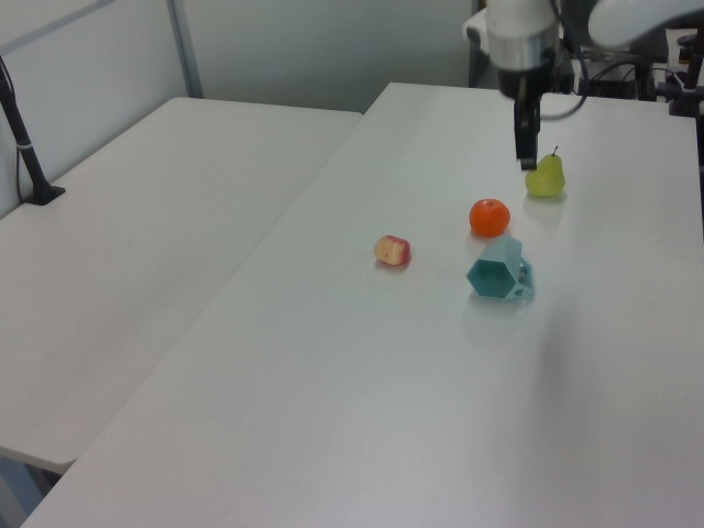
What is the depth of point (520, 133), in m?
0.894
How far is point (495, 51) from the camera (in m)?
0.846
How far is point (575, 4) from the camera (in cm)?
70.0
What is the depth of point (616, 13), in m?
0.686
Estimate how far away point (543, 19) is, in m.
0.799
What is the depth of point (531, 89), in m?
0.874
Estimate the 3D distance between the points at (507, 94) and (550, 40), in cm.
9.3
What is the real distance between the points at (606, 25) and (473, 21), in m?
0.225
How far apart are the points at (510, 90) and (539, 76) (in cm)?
4.1
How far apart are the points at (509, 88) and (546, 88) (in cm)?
4.7
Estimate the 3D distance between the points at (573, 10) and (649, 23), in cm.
8.1
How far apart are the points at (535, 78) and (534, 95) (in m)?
0.025
